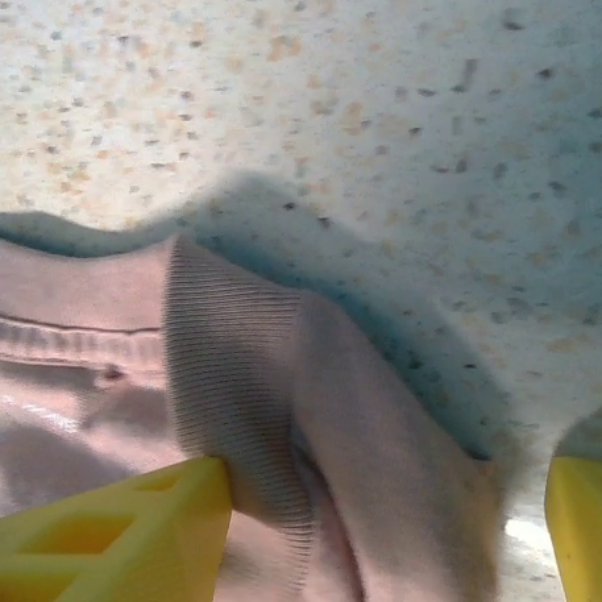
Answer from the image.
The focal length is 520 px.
Prompt: How far in the gripper's pointing direction does the cloth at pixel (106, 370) lie beyond the fingertips? Tell me briefly.
Response: Estimated 3.5 centimeters.

Prompt: quick check: the cloth left or right of the tool tip
Tell me briefly.
Response: It's left for the cloth.

